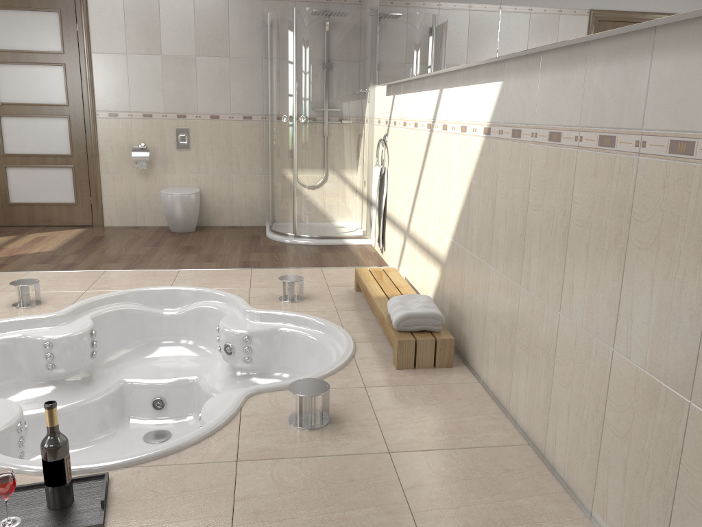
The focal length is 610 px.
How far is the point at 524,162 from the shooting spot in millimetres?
2144

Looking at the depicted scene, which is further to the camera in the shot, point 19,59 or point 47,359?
point 19,59

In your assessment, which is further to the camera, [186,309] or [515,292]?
[186,309]

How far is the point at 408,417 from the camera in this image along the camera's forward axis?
2265 mm

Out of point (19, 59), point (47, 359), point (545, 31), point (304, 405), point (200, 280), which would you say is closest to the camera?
point (545, 31)

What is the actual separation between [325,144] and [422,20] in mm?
1977

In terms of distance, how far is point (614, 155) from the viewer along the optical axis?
159 cm

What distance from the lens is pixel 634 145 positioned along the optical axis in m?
1.51

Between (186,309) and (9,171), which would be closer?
(186,309)

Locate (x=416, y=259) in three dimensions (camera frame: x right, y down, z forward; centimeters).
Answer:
(40, -2, 370)

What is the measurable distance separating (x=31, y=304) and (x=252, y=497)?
230cm

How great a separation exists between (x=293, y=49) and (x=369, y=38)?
24.6 inches

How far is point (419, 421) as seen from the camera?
2236 mm

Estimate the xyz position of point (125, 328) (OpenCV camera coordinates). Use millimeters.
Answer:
(-1362, 391, 3666)

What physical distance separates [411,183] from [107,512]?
2.64 meters

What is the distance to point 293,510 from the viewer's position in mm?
1718

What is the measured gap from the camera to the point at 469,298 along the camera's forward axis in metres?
2.74

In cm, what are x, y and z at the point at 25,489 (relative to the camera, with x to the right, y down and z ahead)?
(-95, 66, 177)

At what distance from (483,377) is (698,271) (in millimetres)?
1382

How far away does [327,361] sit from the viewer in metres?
3.11

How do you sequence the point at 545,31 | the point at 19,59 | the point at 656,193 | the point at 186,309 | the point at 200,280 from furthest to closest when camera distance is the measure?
the point at 19,59 → the point at 200,280 → the point at 186,309 → the point at 545,31 → the point at 656,193

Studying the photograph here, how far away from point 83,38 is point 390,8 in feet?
9.81

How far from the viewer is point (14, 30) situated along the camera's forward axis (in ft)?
17.5
